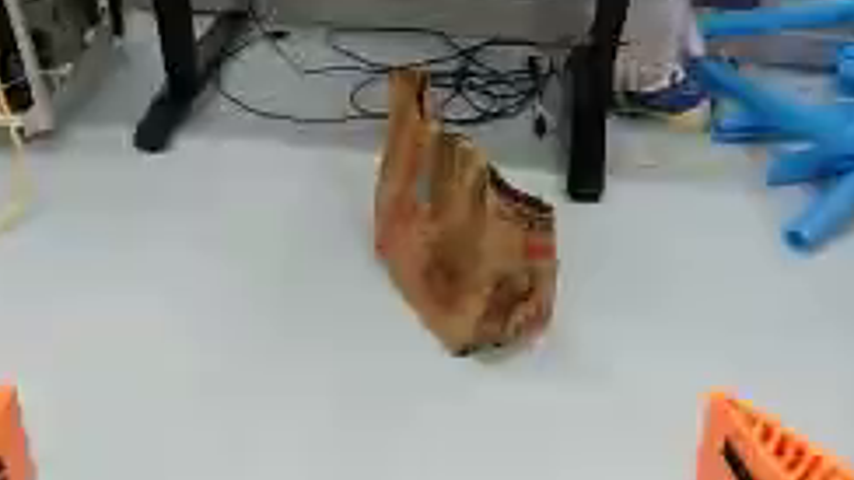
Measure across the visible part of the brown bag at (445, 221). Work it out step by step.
Actual size ~ 38.4 cm
Endpoints: (382, 153), (543, 328)
Size in pixels = sqrt((543 - 382)**2 + (328 - 153)**2) = 238 px
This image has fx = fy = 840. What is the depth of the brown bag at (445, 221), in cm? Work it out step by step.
Depth = focal length * actual size / size in pixels = 840 * 38.4 / 238 = 135.5 cm
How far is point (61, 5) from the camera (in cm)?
174.5
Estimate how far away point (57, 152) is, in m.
1.728
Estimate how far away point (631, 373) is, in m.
1.301
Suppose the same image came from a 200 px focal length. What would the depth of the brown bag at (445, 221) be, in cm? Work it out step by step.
Depth = focal length * actual size / size in pixels = 200 * 38.4 / 238 = 32.3 cm
